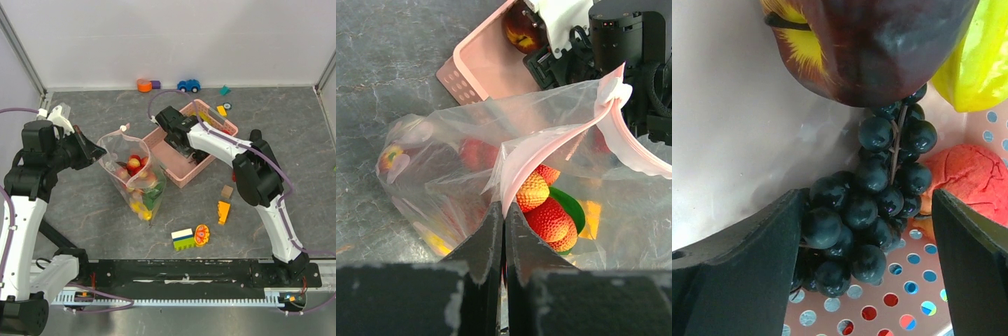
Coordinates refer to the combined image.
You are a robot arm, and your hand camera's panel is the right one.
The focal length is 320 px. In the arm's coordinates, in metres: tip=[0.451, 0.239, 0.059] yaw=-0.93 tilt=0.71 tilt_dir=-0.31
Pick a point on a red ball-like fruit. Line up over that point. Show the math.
Red ball-like fruit: at (970, 179)
Going straight down, the gripper lands at: (834, 167)
Gap right in the image ~ 0.073 m
Gap up in the image ~ -0.017 m
Image right, in the arm's axes = (cos(yaw), sin(yaw)) = (cos(-0.93), sin(-0.93)) = (0.598, -0.802)
Image up, in the arm's axes = (-sin(yaw), cos(yaw)) = (0.802, 0.598)
Move = gap right * image right + gap up * image up = 0.073 * (0.598, -0.802) + (-0.017) * (0.802, 0.598) = (0.030, -0.069) m
Goal = tip + move = (0.451, 0.239) + (0.030, -0.069) = (0.481, 0.170) m
Length of the move = sqrt(0.030**2 + (-0.069)**2) = 0.075 m
Lined up already (within 0.02 m)? 0.075 >= 0.02, so no
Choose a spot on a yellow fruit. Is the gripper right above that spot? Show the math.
Yellow fruit: at (996, 45)
Going straight down, the gripper lands at: (834, 167)
Gap right in the image ~ 0.065 m
Gap up in the image ~ 0.062 m
Image right, in the arm's axes = (cos(yaw), sin(yaw)) = (cos(-0.93), sin(-0.93)) = (0.598, -0.802)
Image up, in the arm's axes = (-sin(yaw), cos(yaw)) = (0.802, 0.598)
Move = gap right * image right + gap up * image up = 0.065 * (0.598, -0.802) + 0.062 * (0.802, 0.598) = (0.089, -0.015) m
Goal = tip + move = (0.451, 0.239) + (0.089, -0.015) = (0.540, 0.224) m
Length of the move = sqrt(0.089**2 + (-0.015)**2) = 0.090 m
Lined up (within 0.02 m)? 0.090 >= 0.02, so no
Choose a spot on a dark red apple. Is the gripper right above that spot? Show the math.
Dark red apple: at (876, 30)
Going straight down, the gripper lands at: (834, 167)
Gap right in the image ~ -0.015 m, after correcting for the viewing angle (in raw pixels, the point is right of the landing spot)
Gap up in the image ~ 0.076 m
Image right, in the arm's axes = (cos(yaw), sin(yaw)) = (cos(-0.93), sin(-0.93)) = (0.598, -0.802)
Image up, in the arm's axes = (-sin(yaw), cos(yaw)) = (0.802, 0.598)
Move = gap right * image right + gap up * image up = -0.015 * (0.598, -0.802) + 0.076 * (0.802, 0.598) = (0.052, 0.057) m
Goal = tip + move = (0.451, 0.239) + (0.052, 0.057) = (0.503, 0.296) m
Length of the move = sqrt(0.052**2 + 0.057**2) = 0.077 m
Lined up (within 0.02 m)? 0.077 >= 0.02, so no
